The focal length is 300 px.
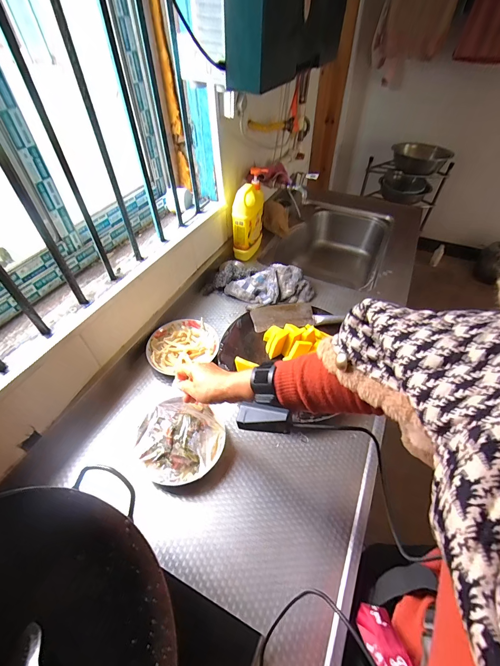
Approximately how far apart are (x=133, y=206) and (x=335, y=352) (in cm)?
77.2

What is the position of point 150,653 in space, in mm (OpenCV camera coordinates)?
(-109, 348, 322)

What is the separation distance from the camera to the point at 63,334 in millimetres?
544

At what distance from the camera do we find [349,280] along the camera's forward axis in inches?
48.43

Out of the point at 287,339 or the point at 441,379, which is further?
the point at 287,339

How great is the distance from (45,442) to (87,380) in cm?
13.1

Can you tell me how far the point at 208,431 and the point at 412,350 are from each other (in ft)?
1.432

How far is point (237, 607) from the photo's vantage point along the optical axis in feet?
1.398

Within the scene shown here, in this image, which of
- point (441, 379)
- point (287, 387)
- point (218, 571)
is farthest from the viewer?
point (218, 571)

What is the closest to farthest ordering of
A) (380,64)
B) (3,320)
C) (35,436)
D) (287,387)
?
1. (287,387)
2. (35,436)
3. (3,320)
4. (380,64)

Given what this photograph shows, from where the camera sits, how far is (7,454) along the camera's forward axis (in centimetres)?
49.1

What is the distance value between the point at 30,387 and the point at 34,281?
25.3 cm

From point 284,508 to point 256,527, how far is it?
0.188 ft

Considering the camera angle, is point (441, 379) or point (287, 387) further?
point (287, 387)

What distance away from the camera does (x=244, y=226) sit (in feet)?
2.923

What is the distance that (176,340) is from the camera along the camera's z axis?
72.9 cm

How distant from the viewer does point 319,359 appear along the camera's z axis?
36.0cm

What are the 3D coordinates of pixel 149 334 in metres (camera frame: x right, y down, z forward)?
(-0.249, 0.005, 0.735)

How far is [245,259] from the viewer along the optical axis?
980 mm

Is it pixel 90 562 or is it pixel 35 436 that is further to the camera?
pixel 35 436

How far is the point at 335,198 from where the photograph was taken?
1.245 m

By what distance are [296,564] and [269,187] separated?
1.000 metres

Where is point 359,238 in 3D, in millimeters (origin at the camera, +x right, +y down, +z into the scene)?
(476, -407, 1282)
